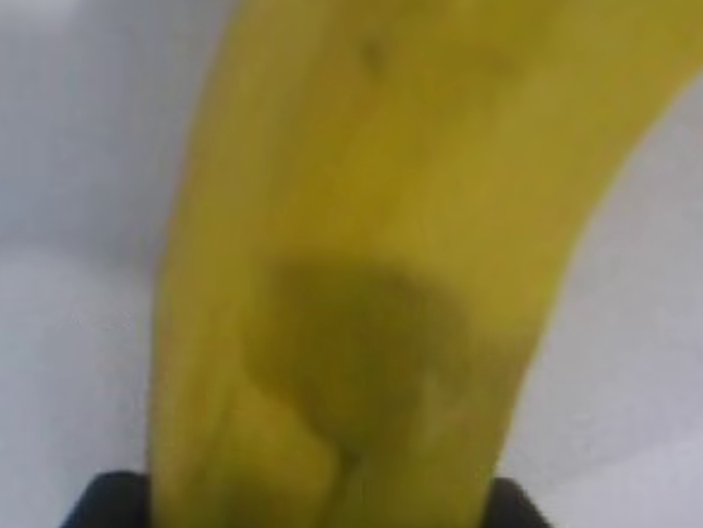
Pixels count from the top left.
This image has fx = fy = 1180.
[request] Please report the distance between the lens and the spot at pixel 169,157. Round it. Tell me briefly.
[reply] It's roughly 12 cm from the lens.
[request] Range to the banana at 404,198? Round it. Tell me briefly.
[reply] Close to 8 cm.
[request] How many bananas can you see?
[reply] There is one banana in view.
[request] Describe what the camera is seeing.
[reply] A yellow banana fills the middle of a blurry close-up view, curving towards the upper right, with some darker patches on its skin. Behind it is a plain pale grey or whitish surface. Two dark tips, probably the gripper's fingers, show at the bottom on either side of it.
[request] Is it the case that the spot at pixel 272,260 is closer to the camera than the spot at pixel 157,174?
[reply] yes
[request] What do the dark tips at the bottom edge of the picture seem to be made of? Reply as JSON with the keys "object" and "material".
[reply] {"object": "dark tips at the bottom edge", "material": "possibly rubber or plastic, though it is too blurry to be sure"}
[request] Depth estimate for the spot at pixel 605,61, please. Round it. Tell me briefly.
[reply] 9 cm.
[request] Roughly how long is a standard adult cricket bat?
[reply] A standard adult cricket bat is a little under one metre long, and the rules allow at most about 96.5 centimetres.
